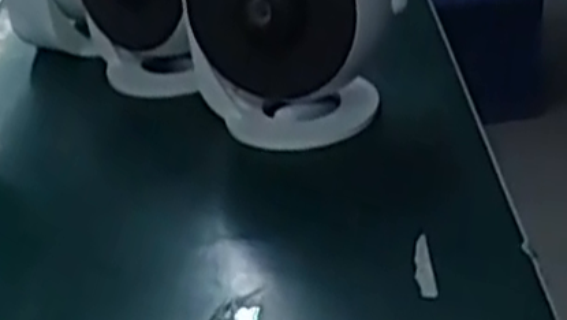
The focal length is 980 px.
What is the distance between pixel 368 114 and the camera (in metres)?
0.59

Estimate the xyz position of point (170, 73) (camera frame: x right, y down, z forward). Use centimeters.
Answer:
(-7.3, -5.6, 64.0)

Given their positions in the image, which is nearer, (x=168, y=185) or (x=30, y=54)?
(x=168, y=185)

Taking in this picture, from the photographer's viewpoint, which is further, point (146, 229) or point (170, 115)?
point (170, 115)

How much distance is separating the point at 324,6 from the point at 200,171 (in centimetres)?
12.5

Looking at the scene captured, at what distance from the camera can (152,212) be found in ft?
1.85

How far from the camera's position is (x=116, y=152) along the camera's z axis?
0.63 m

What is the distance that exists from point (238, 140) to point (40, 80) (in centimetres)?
20.8

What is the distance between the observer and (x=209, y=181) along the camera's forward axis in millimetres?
565

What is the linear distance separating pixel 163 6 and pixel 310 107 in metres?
0.11

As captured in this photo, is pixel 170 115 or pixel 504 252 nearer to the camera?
pixel 504 252

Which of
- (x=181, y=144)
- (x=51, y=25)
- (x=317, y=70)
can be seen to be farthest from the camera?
(x=51, y=25)

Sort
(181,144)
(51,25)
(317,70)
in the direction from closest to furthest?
(317,70)
(181,144)
(51,25)

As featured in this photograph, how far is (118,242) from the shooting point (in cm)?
55.8

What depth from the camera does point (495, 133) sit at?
2.17 meters

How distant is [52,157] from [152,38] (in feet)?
0.33

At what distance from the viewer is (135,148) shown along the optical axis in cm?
62.0

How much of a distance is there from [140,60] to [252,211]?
18.5 centimetres

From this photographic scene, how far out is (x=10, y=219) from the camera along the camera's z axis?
59.6cm

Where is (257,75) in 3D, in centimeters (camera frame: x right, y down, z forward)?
(-1.4, -4.8, 55.9)

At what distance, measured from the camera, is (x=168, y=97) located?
0.63 m

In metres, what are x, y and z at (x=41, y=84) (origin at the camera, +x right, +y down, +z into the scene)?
(-0.173, -0.055, 0.719)

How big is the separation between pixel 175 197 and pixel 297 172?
0.07 metres
